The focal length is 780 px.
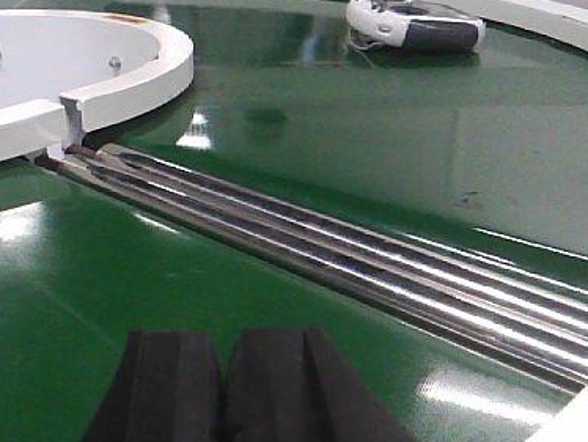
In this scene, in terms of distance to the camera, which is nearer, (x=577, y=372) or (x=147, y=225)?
(x=577, y=372)

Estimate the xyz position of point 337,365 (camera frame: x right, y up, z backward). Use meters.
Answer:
(0.006, -0.020, -0.110)

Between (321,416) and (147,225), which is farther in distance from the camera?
(147,225)

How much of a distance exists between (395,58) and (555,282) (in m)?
0.563

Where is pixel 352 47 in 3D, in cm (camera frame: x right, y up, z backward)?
(7.9, 23.3, -105.3)

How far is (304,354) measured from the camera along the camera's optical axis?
11.2 cm

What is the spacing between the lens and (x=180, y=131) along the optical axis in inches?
29.37

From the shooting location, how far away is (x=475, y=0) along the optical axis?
1227 millimetres

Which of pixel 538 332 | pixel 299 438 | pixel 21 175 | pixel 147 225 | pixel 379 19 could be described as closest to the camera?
pixel 299 438

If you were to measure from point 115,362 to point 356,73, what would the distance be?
0.611 meters

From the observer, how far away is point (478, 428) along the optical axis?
1.237ft

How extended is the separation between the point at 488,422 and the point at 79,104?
468mm

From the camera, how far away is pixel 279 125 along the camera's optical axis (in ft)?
2.509

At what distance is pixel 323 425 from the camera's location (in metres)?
0.097

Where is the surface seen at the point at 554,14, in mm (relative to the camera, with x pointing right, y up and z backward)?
(347, 278, -1080)

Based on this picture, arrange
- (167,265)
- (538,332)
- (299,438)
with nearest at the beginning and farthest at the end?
1. (299,438)
2. (538,332)
3. (167,265)

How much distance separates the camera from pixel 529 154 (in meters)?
0.691

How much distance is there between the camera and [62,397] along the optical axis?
1.260 feet

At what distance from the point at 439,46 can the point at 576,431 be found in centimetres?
75.9

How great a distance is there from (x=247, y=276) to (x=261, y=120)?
12.46 inches

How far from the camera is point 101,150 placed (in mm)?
696

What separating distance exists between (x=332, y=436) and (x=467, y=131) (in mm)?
681

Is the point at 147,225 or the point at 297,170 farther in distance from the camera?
the point at 297,170
